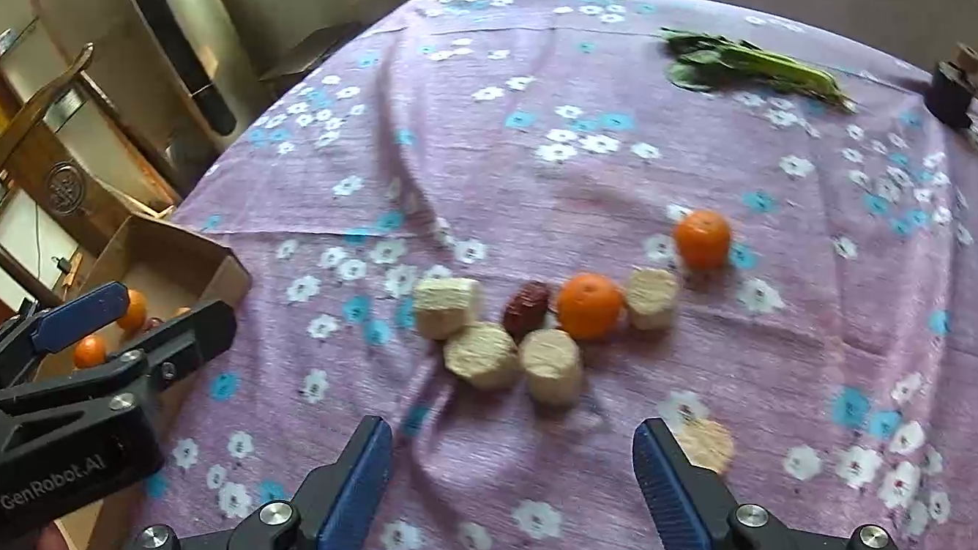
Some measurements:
the orange at pixel (588, 301), width
Round it.
3 cm

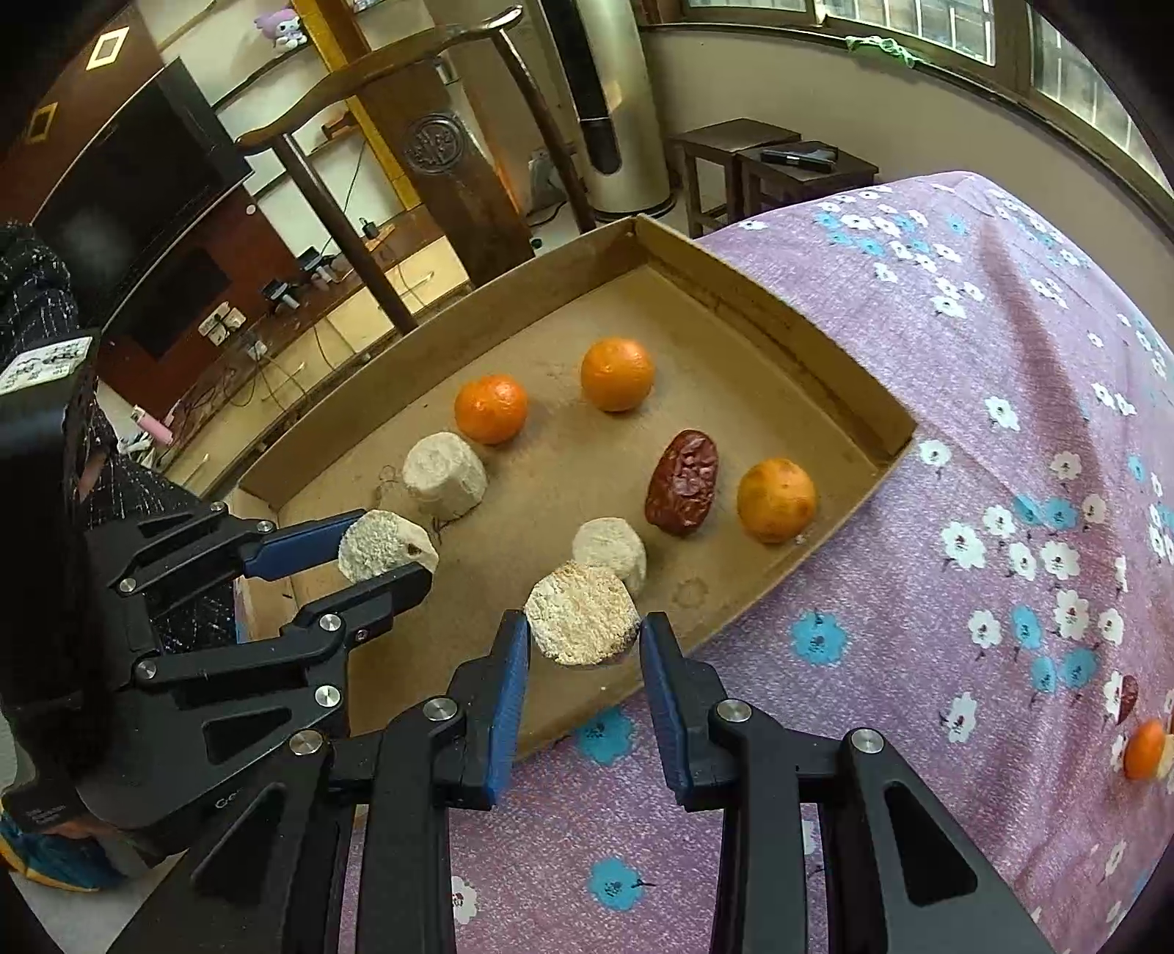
the red date at pixel (682, 481), width
Round it.
3 cm

